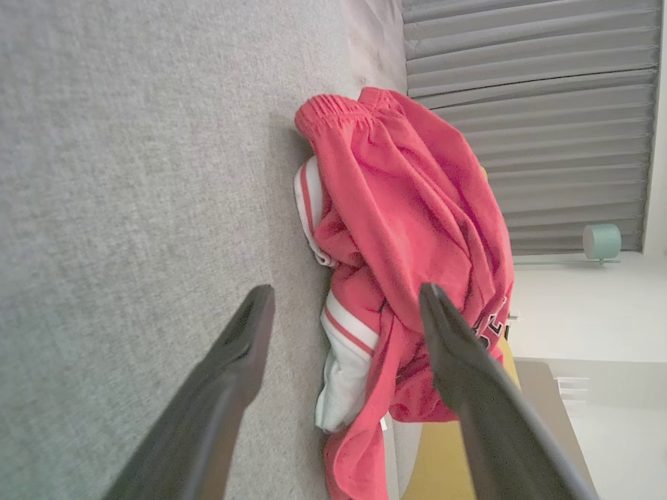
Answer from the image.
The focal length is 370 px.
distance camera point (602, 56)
114.6 inches.
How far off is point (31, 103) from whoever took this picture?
3.9 inches.
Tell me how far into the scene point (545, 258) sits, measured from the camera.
131.1 inches.
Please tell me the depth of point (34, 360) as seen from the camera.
3.8 inches.
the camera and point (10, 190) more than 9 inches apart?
No.
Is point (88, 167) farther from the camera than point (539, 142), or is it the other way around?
Point (539, 142).
